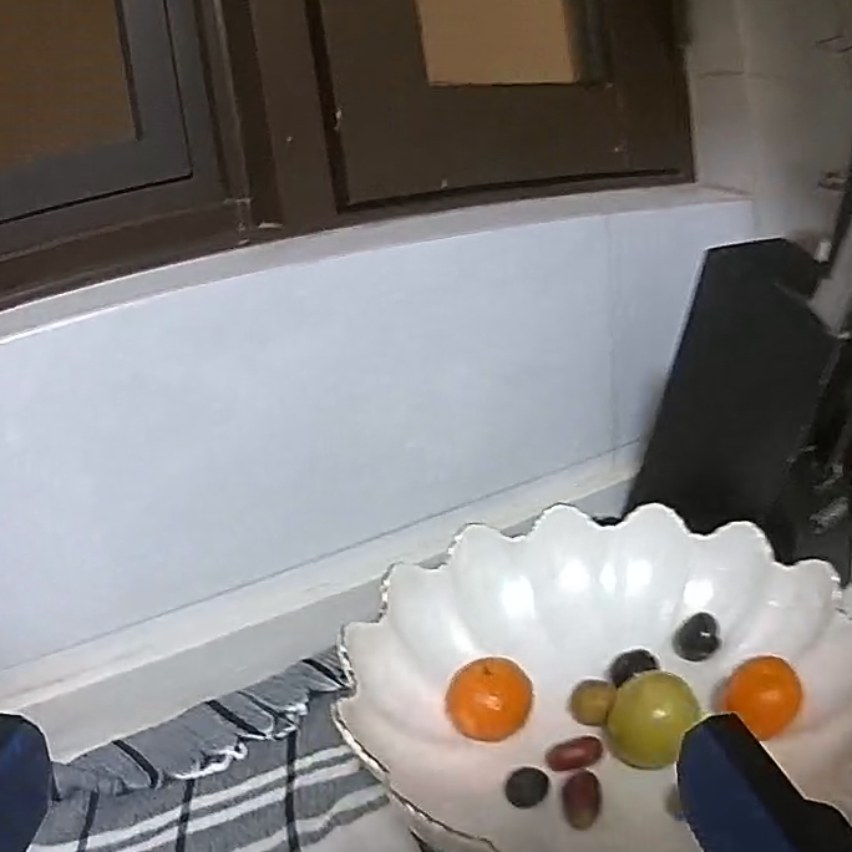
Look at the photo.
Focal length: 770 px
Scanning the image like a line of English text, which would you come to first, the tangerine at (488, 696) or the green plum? the tangerine
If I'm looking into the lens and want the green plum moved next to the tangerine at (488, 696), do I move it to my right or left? right
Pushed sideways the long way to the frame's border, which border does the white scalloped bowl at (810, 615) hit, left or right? left
